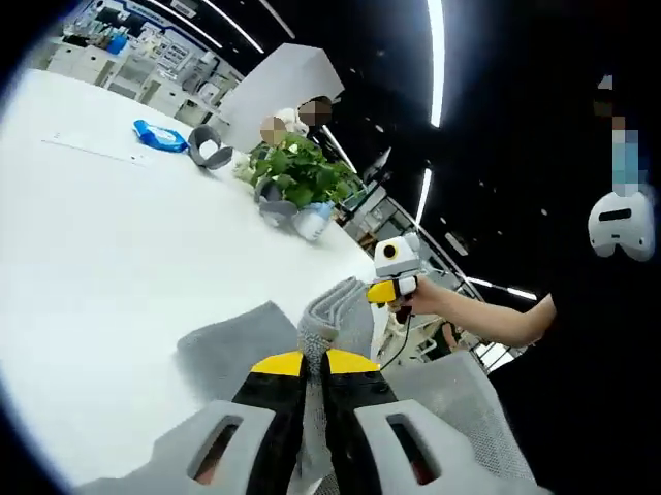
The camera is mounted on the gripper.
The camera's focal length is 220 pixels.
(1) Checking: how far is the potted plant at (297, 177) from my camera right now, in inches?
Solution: Approximately 26.5in
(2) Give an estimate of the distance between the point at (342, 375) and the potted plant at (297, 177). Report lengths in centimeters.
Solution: Approximately 66.5cm
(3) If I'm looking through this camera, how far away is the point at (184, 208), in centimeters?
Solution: Approximately 33.2cm
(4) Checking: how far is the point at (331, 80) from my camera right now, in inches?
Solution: Approximately 115.3in
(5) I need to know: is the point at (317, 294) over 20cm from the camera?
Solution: Yes
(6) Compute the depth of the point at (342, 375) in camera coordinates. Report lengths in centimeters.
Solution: Approximately 8.1cm
